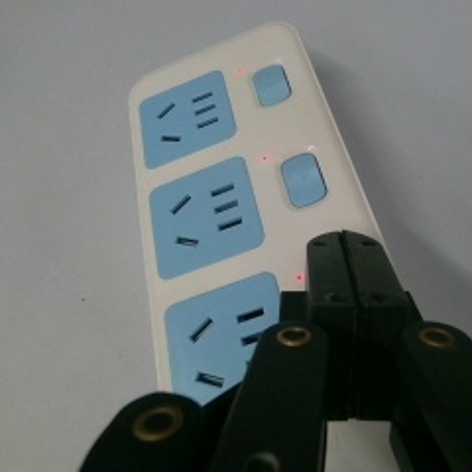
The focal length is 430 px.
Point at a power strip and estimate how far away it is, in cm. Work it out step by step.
Position in the image: (248, 185)
Edge pixels: (145, 250), (350, 166)
Apparent size = sqrt((350 - 145)**2 + (250 - 166)**2) = 222 px
Physical size ~ 6.8 cm
Distance = focal length * physical size / apparent size = 430 * 6.8 / 222 = 13.2 cm
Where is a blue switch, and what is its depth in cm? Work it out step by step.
Position in the image: (272, 85)
Edge pixels: (255, 91), (285, 81)
Apparent size = sqrt((285 - 255)**2 + (91 - 81)**2) = 32 px
Physical size ~ 1.1 cm
Distance = focal length * physical size / apparent size = 430 * 1.1 / 32 = 14.8 cm
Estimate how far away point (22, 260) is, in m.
0.183
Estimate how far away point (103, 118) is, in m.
0.206
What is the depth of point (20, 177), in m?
0.205
